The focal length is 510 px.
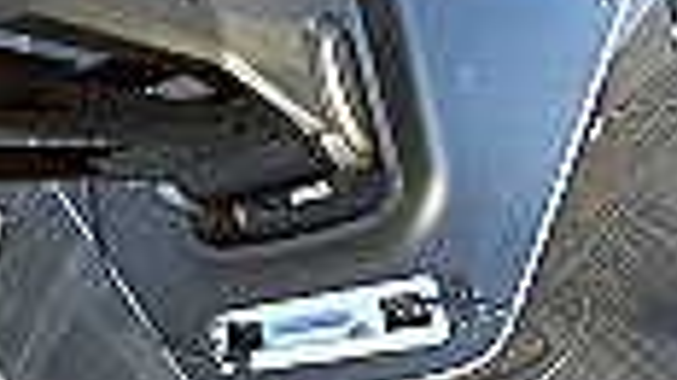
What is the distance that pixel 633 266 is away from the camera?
0.602 meters

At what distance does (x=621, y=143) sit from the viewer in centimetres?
60.8

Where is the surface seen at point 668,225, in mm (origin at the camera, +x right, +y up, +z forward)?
(395, -42, 588)

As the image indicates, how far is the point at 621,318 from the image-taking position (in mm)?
604

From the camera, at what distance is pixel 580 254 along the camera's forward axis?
625 mm

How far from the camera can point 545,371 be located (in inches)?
25.12

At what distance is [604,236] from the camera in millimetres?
614

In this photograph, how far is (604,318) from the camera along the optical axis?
24.10 inches

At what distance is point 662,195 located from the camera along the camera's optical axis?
59.1cm

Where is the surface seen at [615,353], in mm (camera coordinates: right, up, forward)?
(341, -201, 605)

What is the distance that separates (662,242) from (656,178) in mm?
78

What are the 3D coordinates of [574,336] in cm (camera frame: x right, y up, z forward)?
(29.8, -18.4, 62.5)

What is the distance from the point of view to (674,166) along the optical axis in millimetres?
587
